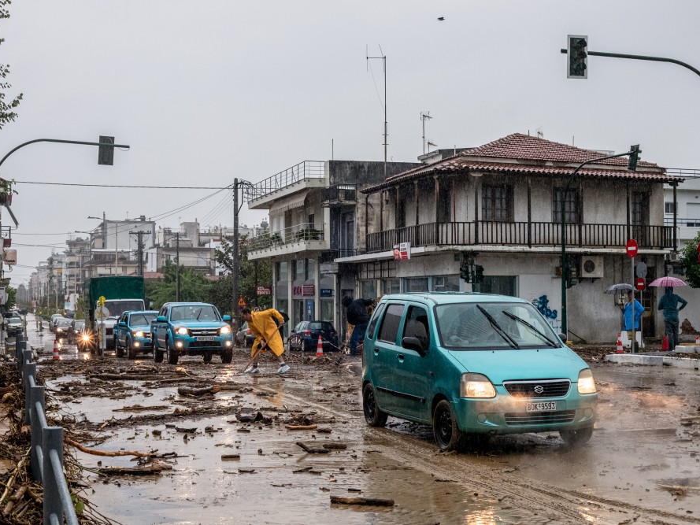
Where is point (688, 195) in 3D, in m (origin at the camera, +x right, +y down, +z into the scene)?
(25.28, -5.00, 71.93)

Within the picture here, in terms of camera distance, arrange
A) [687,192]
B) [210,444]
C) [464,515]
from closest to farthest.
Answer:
[464,515]
[210,444]
[687,192]

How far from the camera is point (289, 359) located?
97.4 ft

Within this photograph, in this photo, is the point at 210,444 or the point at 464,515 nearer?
the point at 464,515

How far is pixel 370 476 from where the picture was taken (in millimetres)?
8706

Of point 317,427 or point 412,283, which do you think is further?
point 412,283

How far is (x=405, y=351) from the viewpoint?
36.6 ft

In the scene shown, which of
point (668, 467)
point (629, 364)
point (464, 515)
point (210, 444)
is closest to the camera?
point (464, 515)

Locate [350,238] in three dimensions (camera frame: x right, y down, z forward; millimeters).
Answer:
(41, -1308, 51410)

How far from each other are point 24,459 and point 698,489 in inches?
209

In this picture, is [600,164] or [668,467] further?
[600,164]

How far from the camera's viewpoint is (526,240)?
40498mm

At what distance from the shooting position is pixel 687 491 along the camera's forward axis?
7787 mm

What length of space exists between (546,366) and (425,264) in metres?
32.7

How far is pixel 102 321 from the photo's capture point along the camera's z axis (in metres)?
36.5

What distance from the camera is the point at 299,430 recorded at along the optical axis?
39.3 ft

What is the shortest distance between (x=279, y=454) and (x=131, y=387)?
9.20 m

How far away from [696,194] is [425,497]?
69540 mm

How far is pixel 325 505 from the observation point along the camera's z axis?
7530 mm

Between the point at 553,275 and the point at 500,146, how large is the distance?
6.63 metres

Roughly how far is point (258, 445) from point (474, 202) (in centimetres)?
3068

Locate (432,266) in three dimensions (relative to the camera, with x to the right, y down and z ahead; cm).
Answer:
(361, 17, 4198)

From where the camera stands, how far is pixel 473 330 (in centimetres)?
1081
